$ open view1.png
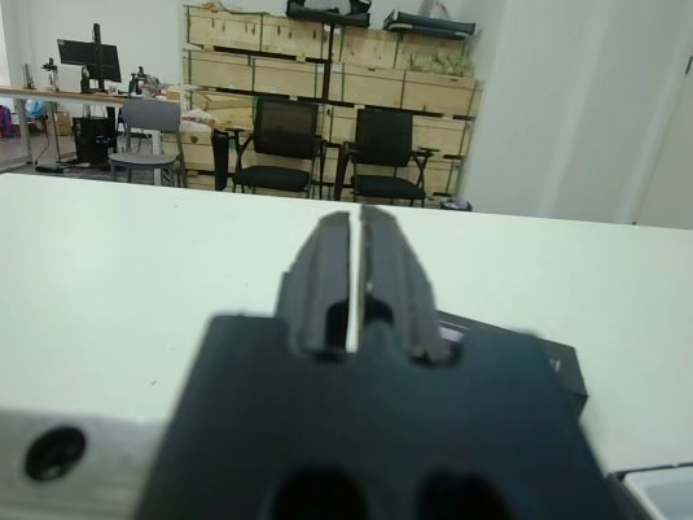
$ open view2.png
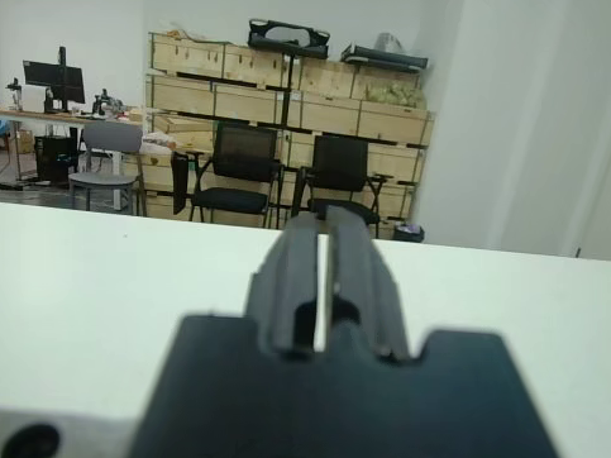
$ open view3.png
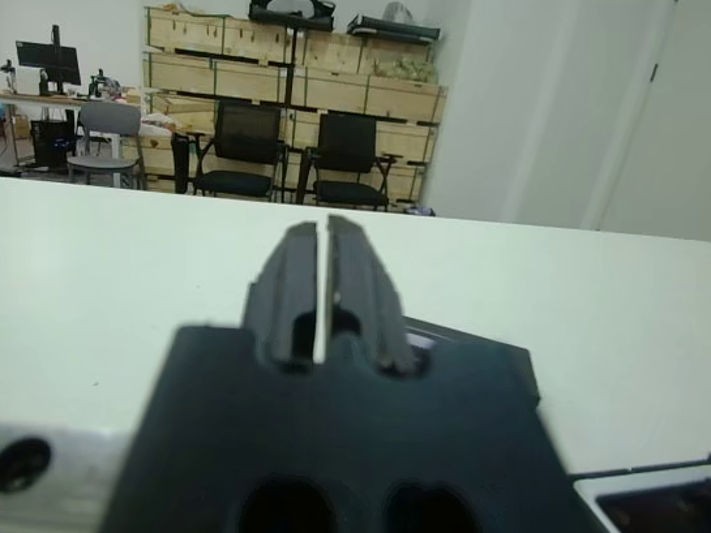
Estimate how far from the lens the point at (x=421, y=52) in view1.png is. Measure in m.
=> Maybe 2.88 meters.
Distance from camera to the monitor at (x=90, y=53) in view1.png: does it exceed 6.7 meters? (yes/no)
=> No
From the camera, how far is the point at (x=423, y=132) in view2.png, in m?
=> I'd estimate 2.96 meters.
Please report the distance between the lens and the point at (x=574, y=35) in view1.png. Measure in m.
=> The camera is 2.41 meters from the point at (x=574, y=35) in view1.png.
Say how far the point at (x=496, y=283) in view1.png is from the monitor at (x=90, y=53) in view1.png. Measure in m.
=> Approximately 3.99 meters.
